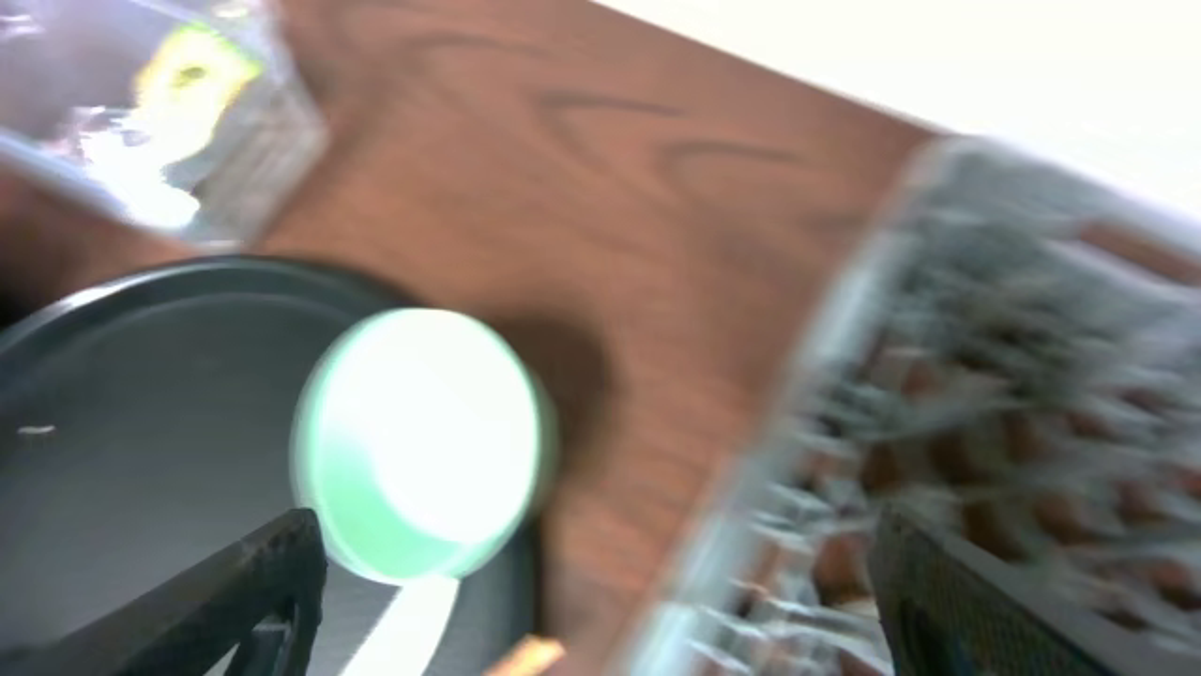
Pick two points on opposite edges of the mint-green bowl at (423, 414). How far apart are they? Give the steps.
Physical size ≈ 12.3 cm
Edge pixels: (389, 583), (449, 312)
Apparent size = sqrt((449 - 389)^2 + (583 - 312)^2) = 278 px
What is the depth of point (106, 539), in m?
0.311
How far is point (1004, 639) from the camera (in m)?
0.064
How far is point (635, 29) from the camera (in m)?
0.432
